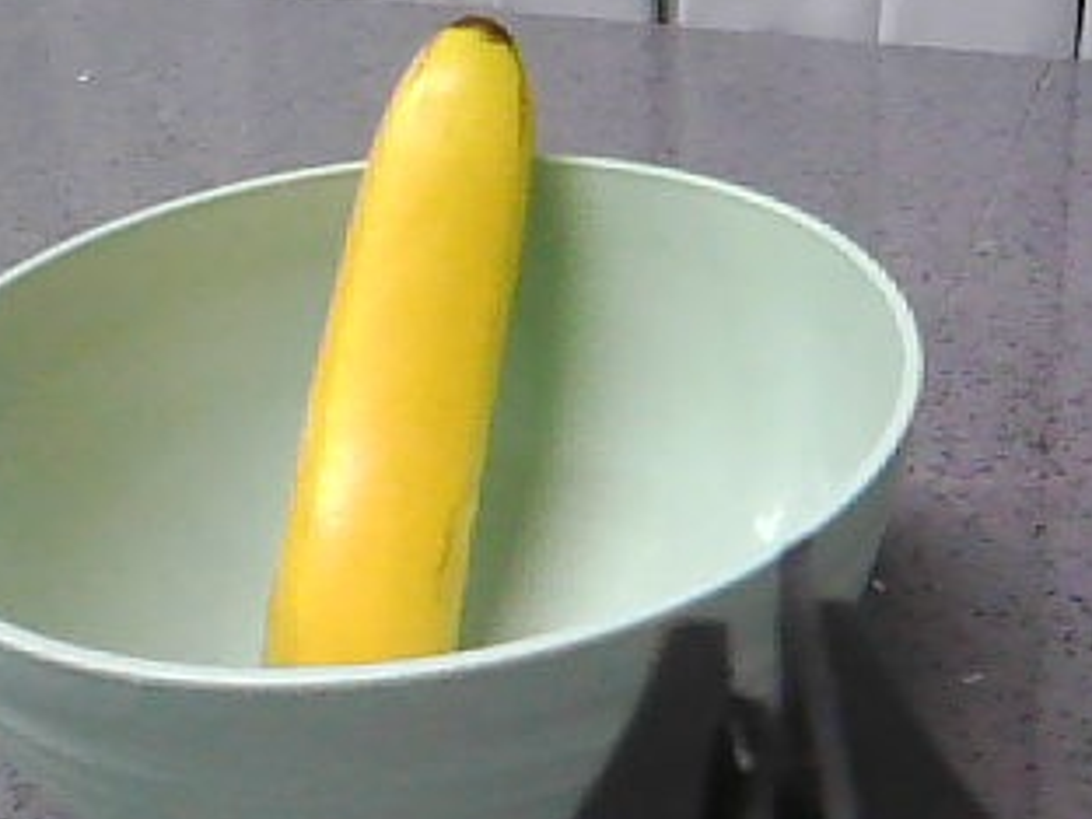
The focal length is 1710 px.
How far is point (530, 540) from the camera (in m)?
0.41
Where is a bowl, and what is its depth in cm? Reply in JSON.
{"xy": [82, 446], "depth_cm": 38.0}
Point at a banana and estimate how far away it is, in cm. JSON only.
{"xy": [376, 551], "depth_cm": 34.9}
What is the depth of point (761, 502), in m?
0.39
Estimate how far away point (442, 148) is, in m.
0.38
